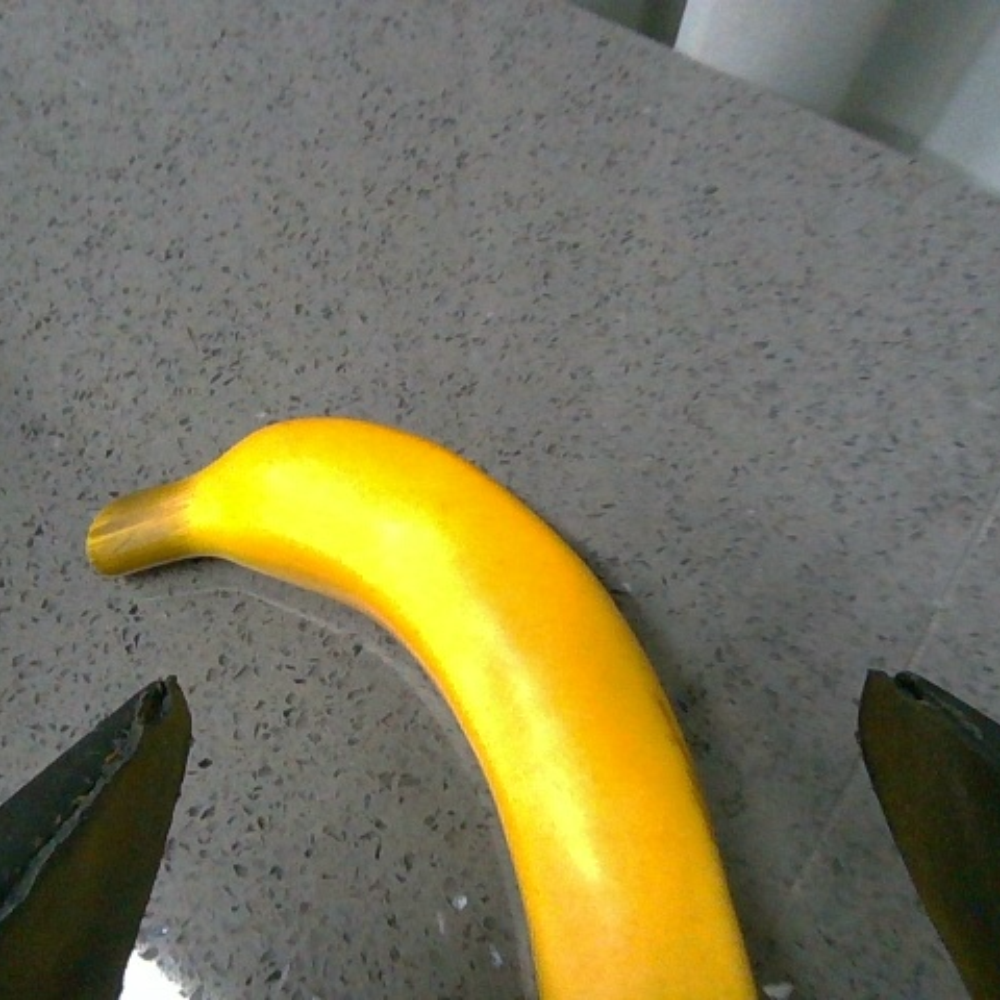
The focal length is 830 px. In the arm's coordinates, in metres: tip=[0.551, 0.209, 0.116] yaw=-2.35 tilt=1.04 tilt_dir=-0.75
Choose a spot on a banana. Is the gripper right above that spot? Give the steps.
Banana: at (357, 511)
Spot straight below the gripper: (487, 771)
Gap right in the picture ≈ -0.024 m
Gap up in the picture ≈ 0.047 m
Picture right, in the arm's axes = (cos(yaw), sin(yaw)) = (cos(-2.35), sin(-2.35)) = (-0.703, -0.711)
Picture up, in the arm's axes = (-sin(yaw), cos(yaw)) = (0.711, -0.703)
Move = gap right · picture right + gap up · picture up = -0.024 · (-0.703, -0.711) + 0.047 · (0.711, -0.703) = (0.050, -0.016) m
Target = tip + move = (0.551, 0.209) + (0.050, -0.016) = (0.601, 0.193) m
Distance to move = √(0.050² + (-0.016)²) = 0.052 m
Lined up (within 0.02 m)? 0.052 ≥ 0.02, so no
